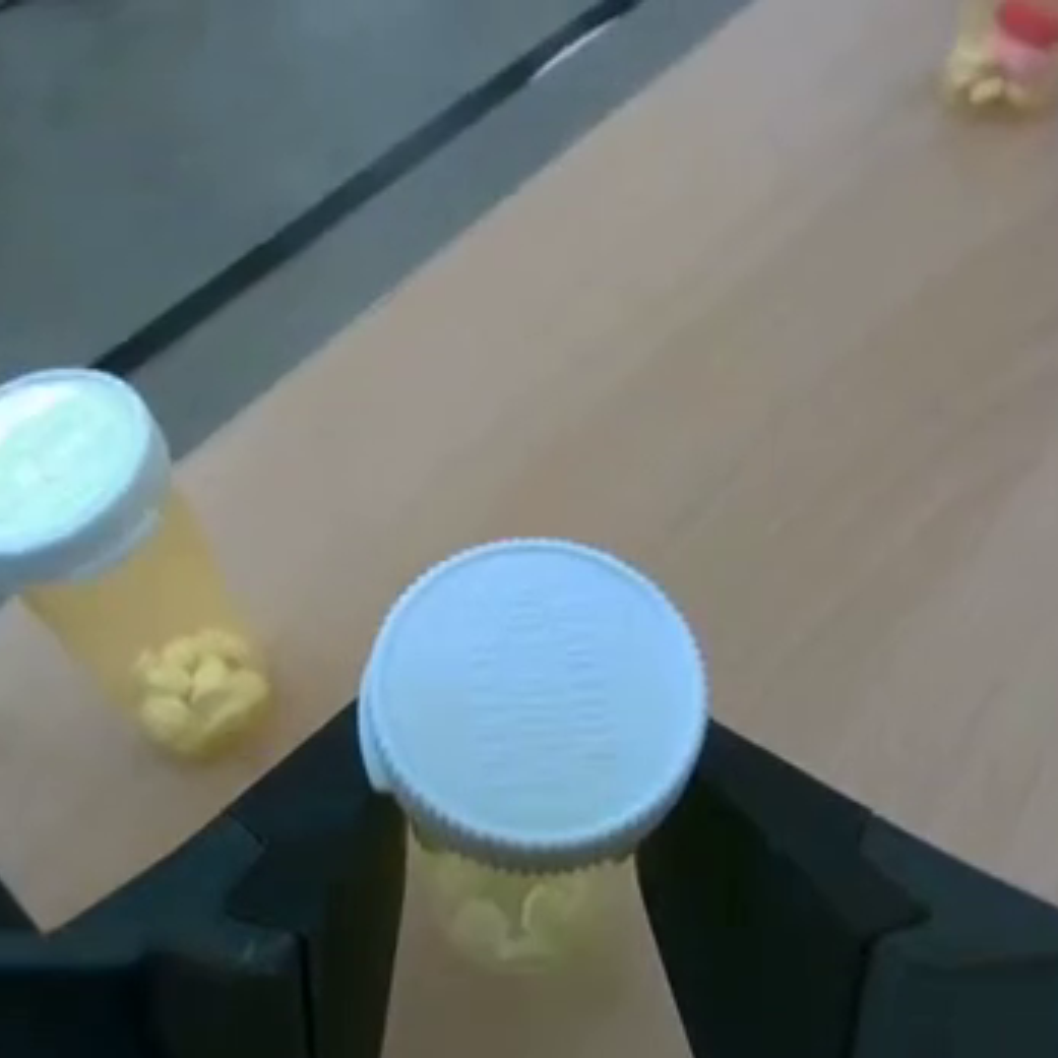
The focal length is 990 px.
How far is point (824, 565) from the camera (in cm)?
15.8
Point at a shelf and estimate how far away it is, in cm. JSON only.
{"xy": [910, 458], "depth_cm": 16.6}
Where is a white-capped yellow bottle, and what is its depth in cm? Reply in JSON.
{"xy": [532, 733], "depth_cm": 7.3}
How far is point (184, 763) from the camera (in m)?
0.151
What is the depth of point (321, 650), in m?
0.160
